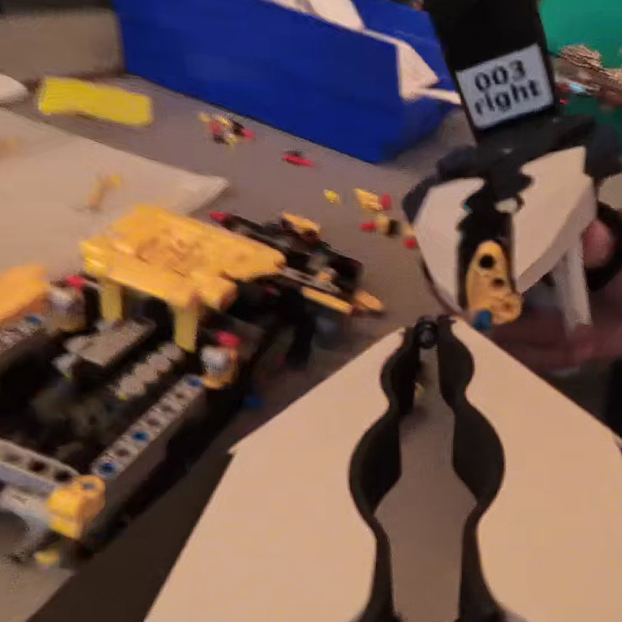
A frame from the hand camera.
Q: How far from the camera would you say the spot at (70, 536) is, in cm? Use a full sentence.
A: From where the picture was taken, the spot at (70, 536) is about 21.0 centimetres away.
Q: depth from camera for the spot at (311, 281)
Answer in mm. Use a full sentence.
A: Seen from the camera, the spot at (311, 281) lies at a depth of 346 millimetres.
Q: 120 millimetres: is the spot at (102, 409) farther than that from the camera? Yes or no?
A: Yes
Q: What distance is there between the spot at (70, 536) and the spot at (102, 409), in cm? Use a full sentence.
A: The spot at (102, 409) lies at a distance from the spot at (70, 536) of about 4.6 centimetres.
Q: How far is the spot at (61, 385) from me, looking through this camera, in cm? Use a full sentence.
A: Looking through the camera, the spot at (61, 385) is about 24.5 centimetres away.
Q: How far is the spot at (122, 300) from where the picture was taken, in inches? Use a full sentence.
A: The z-distance from the camera to the spot at (122, 300) is 10.6 inches.
